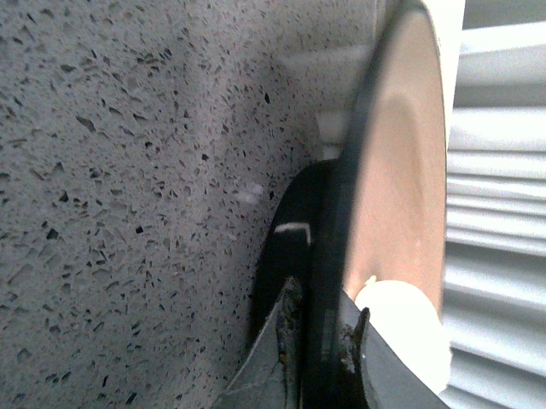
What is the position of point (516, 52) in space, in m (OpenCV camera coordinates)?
(0.330, -0.213, 0.457)

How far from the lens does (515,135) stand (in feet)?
1.56

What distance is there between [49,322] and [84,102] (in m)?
0.05

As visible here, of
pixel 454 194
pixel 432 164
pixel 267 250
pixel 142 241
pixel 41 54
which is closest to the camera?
pixel 41 54

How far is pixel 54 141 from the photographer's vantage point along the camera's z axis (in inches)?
2.63

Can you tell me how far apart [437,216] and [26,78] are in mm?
242

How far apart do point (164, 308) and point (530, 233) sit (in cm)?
56.2

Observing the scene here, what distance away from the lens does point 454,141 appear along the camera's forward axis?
52.4 cm

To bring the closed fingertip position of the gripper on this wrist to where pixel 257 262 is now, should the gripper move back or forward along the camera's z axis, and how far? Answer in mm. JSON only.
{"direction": "forward", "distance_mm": 35}

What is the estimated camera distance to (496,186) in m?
0.50

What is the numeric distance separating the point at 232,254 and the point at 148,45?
0.230 ft

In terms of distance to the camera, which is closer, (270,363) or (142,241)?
(270,363)

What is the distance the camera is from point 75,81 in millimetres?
69

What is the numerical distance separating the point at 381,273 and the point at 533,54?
0.45 metres

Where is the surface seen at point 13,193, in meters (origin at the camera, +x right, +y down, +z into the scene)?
(-0.048, -0.003, 0.062)

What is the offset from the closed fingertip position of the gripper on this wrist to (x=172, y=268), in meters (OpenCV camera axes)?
(-0.037, -0.005, -0.003)

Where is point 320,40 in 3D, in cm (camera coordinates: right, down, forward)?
(2.3, -8.1, 16.3)

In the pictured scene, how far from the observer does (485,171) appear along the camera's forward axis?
51.0cm

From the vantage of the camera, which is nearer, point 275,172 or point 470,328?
point 275,172

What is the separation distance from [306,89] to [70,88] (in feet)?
0.36

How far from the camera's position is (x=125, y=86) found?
7.9 cm

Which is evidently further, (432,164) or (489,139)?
(489,139)

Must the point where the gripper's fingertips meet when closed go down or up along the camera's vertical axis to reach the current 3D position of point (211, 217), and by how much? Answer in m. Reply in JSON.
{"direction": "up", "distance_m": 0.020}

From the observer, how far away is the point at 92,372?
0.08m

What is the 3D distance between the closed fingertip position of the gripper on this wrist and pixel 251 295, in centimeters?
3.9

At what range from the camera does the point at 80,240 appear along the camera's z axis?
0.241 feet

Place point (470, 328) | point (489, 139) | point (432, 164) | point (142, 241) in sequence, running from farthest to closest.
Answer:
point (470, 328), point (489, 139), point (432, 164), point (142, 241)
